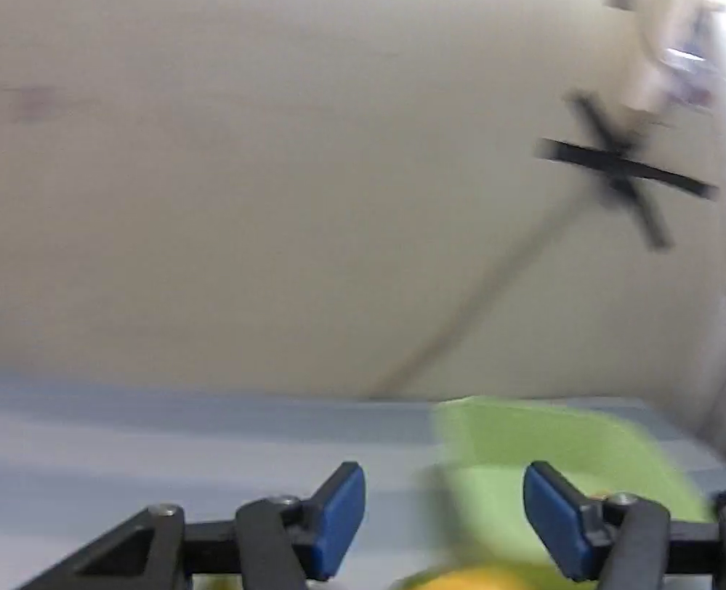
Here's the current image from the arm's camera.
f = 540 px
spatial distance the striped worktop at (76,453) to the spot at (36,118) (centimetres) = 25.2
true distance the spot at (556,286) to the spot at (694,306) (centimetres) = 20.9
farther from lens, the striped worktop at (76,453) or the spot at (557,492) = striped worktop at (76,453)
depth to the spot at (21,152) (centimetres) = 36.0
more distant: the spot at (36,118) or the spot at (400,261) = spot at (400,261)
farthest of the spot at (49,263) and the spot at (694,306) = spot at (694,306)
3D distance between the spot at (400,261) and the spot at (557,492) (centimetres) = 36.2
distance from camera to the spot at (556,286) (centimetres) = 50.8
